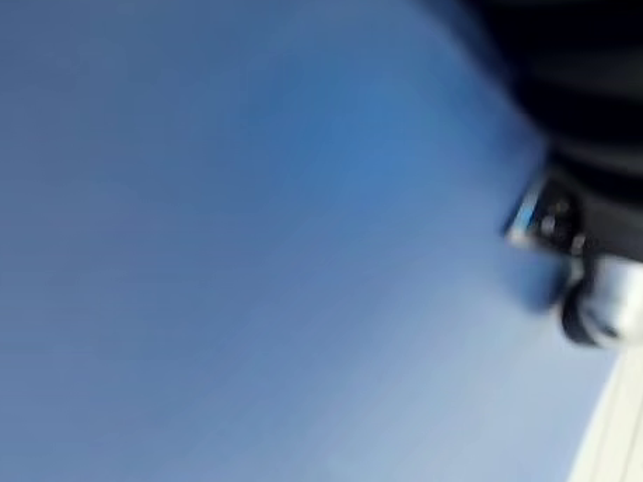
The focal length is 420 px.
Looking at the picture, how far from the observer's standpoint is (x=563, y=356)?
0.09m

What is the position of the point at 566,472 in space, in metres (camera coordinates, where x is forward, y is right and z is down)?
(0.113, 0.073, 0.069)

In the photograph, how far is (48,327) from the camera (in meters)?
0.04

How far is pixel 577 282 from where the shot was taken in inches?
2.87

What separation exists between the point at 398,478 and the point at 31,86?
0.09m

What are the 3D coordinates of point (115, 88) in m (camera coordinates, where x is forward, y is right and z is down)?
(0.036, -0.016, -0.012)

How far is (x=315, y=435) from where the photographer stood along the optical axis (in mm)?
70

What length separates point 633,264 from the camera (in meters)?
0.06

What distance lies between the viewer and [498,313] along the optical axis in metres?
0.07

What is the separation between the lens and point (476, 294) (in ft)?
0.22

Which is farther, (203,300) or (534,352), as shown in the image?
(534,352)

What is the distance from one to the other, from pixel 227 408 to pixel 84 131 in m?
0.03

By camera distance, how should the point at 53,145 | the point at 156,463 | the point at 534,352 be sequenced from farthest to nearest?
the point at 534,352 → the point at 156,463 → the point at 53,145

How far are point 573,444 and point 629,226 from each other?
0.09 metres

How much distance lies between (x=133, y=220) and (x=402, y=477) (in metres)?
0.08

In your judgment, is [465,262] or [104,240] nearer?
[104,240]

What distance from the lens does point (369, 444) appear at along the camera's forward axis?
78 mm

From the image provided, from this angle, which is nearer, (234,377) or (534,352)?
(234,377)

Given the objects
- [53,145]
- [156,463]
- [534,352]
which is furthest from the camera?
[534,352]

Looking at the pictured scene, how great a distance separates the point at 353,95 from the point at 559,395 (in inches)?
3.34

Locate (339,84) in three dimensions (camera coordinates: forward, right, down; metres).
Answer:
(0.044, 0.002, -0.015)

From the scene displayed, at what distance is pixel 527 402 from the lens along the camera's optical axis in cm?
8.2

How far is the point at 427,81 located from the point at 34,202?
40 mm
